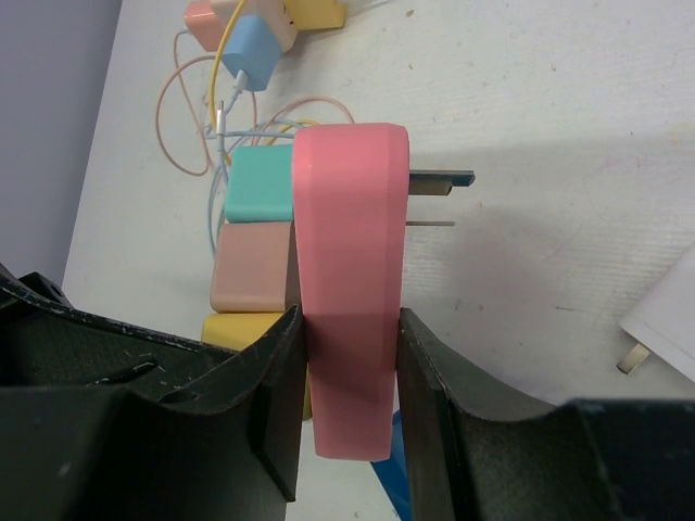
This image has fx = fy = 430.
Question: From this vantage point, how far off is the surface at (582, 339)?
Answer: Approximately 0.228 metres.

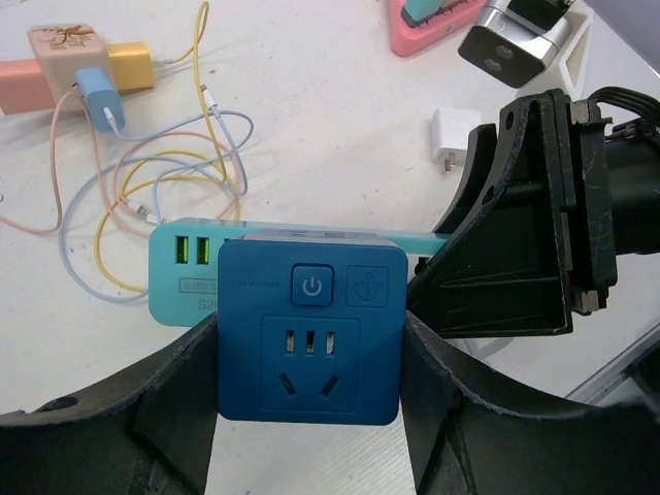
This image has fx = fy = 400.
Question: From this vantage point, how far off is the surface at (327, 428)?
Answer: Approximately 0.342 metres.

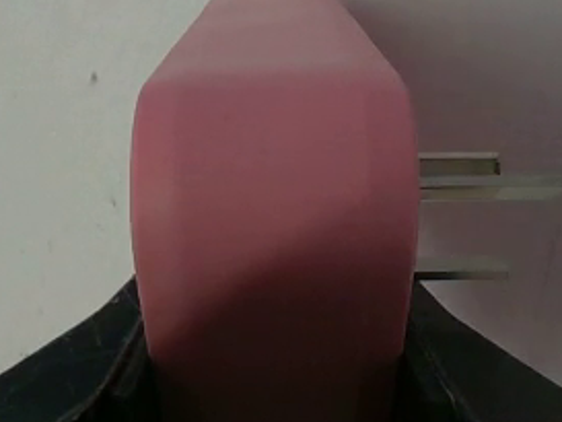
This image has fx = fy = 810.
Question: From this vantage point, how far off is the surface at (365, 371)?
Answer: Approximately 0.095 metres.

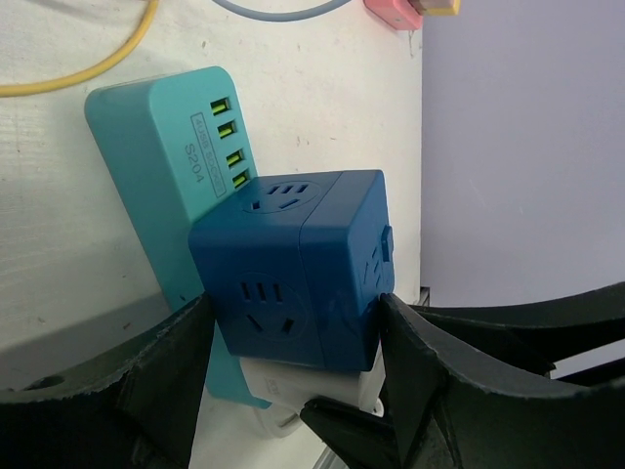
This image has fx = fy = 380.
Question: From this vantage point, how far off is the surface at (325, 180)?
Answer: Approximately 0.151 metres.

